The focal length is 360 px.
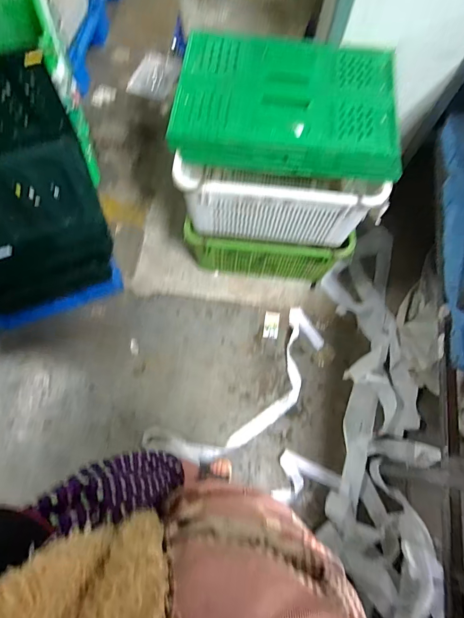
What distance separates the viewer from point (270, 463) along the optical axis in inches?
47.67

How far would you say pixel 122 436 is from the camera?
1.21 m

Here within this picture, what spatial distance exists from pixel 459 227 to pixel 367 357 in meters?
0.53

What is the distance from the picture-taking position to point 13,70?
0.92 meters

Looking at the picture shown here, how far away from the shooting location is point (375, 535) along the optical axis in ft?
3.67

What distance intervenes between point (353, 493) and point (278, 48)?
137.3 cm

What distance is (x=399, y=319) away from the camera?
4.535ft

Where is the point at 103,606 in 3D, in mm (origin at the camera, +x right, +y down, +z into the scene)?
(-64, 149, 177)

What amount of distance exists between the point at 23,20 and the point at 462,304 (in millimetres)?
1712

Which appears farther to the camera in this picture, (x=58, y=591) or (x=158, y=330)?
(x=158, y=330)

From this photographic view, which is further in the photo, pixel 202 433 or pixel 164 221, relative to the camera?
pixel 164 221

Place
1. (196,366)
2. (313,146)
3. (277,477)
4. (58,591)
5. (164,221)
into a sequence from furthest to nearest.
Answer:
(164,221) > (196,366) > (277,477) > (313,146) > (58,591)

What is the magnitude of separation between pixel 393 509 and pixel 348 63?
1350 millimetres

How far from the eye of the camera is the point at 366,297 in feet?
4.52

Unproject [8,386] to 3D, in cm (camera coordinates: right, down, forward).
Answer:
(-79.3, 27.6, 124.7)

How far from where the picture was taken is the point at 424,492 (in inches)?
45.29

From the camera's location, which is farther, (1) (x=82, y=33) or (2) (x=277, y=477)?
(1) (x=82, y=33)

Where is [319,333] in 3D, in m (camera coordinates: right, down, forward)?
(0.334, 0.093, 1.366)

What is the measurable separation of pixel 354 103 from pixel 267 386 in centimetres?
91.7

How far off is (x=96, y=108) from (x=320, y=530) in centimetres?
203.1

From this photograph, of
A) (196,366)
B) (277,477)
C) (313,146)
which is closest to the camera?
(313,146)

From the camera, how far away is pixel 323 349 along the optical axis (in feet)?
4.41

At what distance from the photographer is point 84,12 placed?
66.95 inches
